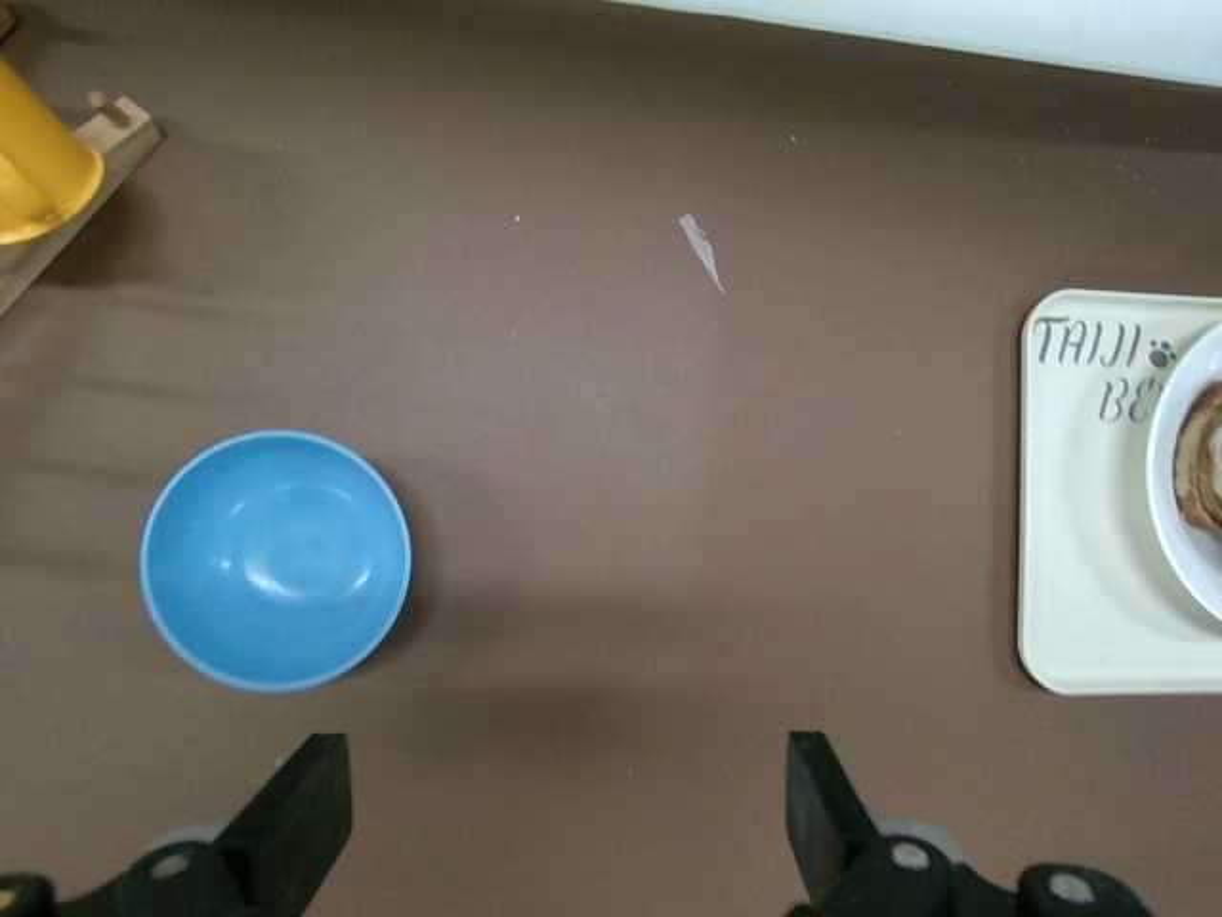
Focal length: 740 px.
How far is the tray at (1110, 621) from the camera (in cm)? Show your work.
Real span ≈ 26.8 cm
Edge pixels: (1119, 293), (1119, 692)
Span in pixels = 692 − 293 = 399 px
Distance = focal length × real span ÷ span in pixels = 740 × 26.8 ÷ 399 = 49.7 cm
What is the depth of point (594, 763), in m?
0.450
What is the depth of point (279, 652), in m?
0.406
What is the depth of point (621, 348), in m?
0.457
